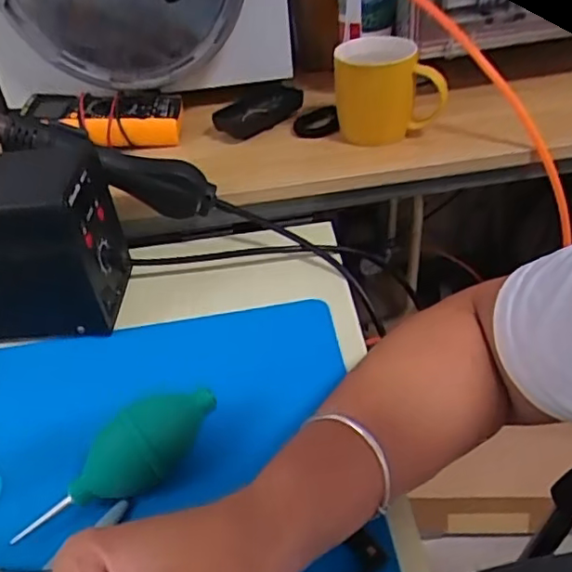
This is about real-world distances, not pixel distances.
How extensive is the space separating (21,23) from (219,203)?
296 mm

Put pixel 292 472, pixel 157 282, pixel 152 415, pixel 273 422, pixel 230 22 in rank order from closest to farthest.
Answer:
pixel 292 472 < pixel 152 415 < pixel 273 422 < pixel 157 282 < pixel 230 22

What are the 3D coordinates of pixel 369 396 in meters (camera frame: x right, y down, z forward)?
(0.048, 0.064, 0.348)

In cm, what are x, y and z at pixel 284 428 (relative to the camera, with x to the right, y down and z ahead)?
(-0.1, 10.1, 42.7)

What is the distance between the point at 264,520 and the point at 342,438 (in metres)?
0.073

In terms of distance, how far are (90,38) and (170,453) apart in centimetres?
46.6

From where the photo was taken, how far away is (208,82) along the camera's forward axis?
0.737 m

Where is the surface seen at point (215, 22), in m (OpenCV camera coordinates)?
(-0.079, -0.295, 0.676)

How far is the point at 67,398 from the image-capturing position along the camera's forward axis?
0.524 metres

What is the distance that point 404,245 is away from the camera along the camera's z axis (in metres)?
1.202

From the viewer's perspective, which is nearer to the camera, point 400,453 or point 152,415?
point 400,453

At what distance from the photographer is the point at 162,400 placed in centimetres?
39.5

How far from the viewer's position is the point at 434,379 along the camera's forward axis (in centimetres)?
36.3

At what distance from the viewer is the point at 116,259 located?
530mm

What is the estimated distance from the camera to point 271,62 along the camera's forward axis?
2.678 ft

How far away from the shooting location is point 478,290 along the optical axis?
44.0cm

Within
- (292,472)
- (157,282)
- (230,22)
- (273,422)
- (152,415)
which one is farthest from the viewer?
(230,22)

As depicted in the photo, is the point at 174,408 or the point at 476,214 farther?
the point at 476,214

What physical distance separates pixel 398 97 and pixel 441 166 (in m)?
0.086

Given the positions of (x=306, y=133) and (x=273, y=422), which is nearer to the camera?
(x=273, y=422)

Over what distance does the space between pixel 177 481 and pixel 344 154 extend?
38.5 centimetres

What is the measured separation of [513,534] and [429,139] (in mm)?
758

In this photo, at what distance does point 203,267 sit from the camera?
1.869ft
